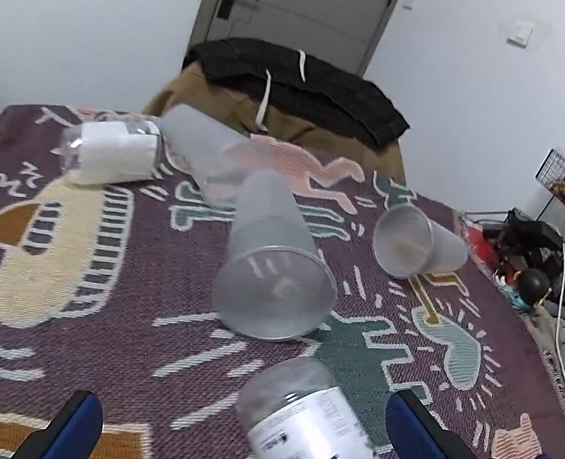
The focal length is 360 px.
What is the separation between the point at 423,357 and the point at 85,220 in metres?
0.361

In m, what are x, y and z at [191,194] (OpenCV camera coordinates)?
(-0.103, -0.042, 0.401)

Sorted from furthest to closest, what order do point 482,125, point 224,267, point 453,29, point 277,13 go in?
point 277,13
point 453,29
point 482,125
point 224,267

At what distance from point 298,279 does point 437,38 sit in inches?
60.13

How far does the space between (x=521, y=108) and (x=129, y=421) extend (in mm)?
1269

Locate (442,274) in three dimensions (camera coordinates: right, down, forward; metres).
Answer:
(0.239, 0.059, 0.489)

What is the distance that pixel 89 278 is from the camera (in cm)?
25.0

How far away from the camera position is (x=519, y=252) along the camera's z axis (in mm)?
609

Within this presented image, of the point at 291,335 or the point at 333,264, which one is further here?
the point at 333,264

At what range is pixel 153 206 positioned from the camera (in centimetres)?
35.6

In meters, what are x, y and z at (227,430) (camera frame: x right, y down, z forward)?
(-0.033, 0.126, 0.196)

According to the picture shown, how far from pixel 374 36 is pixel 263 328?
1.867 metres

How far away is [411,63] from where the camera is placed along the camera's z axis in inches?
56.89

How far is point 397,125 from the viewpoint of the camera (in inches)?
28.77

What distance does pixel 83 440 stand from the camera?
79mm

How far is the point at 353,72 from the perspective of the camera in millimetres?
1782

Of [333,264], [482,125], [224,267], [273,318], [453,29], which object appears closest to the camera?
[224,267]

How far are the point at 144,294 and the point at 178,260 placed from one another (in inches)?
2.09

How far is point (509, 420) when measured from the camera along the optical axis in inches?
11.52

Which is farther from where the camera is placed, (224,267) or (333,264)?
(333,264)

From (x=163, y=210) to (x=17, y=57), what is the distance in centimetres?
162.0

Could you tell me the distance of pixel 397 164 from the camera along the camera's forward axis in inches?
29.43

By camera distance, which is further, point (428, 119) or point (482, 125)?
point (428, 119)
